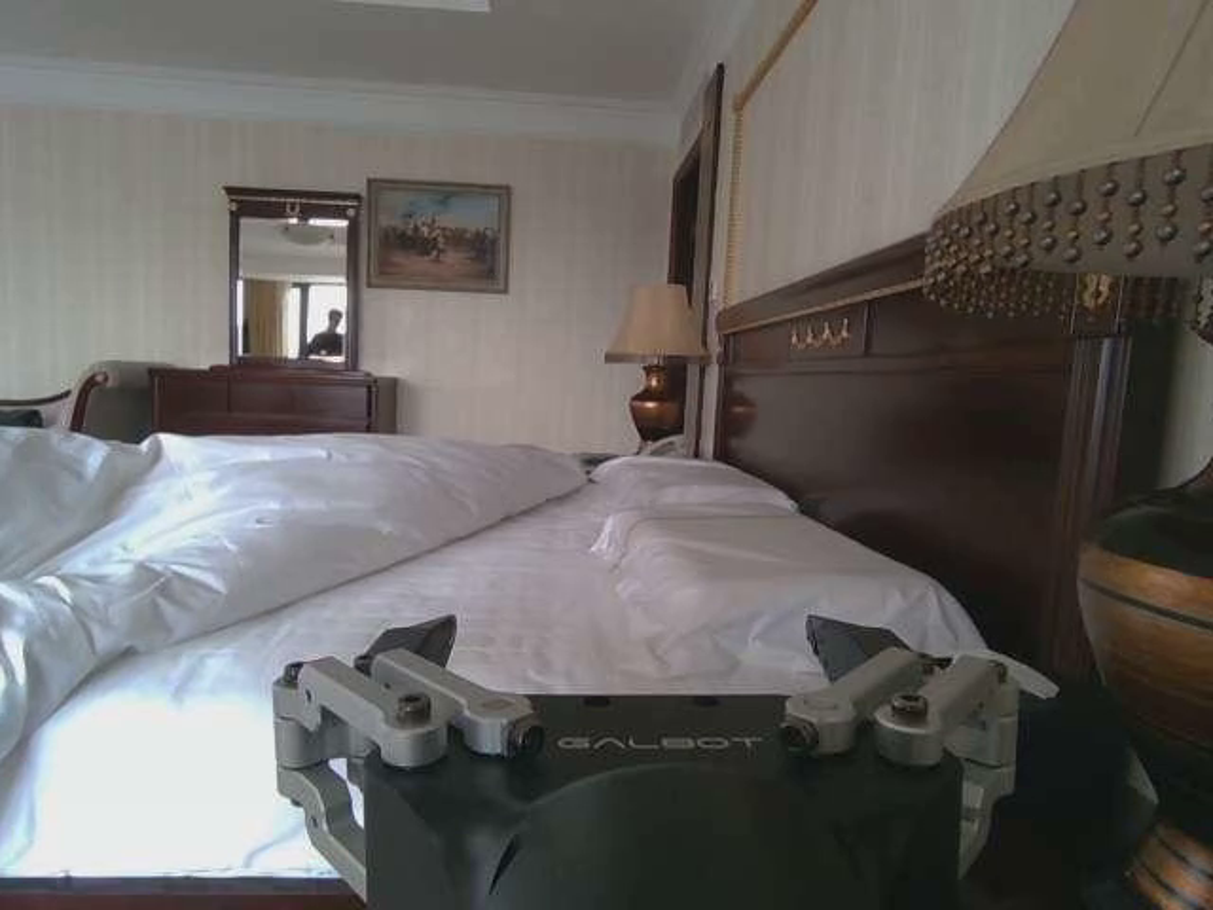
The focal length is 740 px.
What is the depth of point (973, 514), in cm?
109.1
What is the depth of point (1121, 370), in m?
0.786
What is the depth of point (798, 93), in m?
2.076
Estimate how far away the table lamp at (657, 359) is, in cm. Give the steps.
Actual size ≈ 60.8 cm
Edges: (633, 288), (680, 426)
Size in pixels = √((680 - 633)² + (426 - 288)²) = 146 px
Distance from the camera = focal length × actual size / size in pixels = 740 × 60.8 / 146 = 308.2 cm
